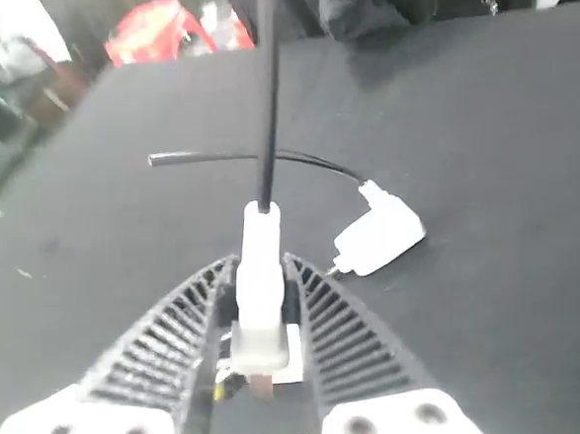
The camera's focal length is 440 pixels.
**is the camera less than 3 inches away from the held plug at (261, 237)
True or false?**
False.

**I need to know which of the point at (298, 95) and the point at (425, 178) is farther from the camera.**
The point at (298, 95).

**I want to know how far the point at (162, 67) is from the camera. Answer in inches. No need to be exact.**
About 26 inches.

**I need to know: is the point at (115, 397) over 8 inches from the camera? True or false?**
False.

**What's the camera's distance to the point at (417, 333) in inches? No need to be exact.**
About 10 inches.

